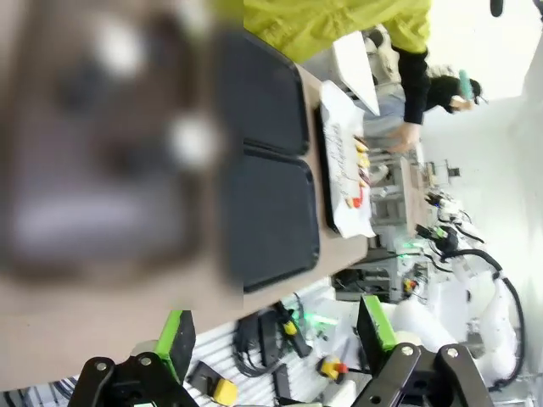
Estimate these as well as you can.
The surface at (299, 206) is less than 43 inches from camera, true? yes
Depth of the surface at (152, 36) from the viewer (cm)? 41 centimeters
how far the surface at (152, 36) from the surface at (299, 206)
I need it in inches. 19 inches
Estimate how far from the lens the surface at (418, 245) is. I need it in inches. 103 inches
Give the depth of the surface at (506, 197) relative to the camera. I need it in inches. 125 inches
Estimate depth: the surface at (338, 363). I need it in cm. 104 centimeters
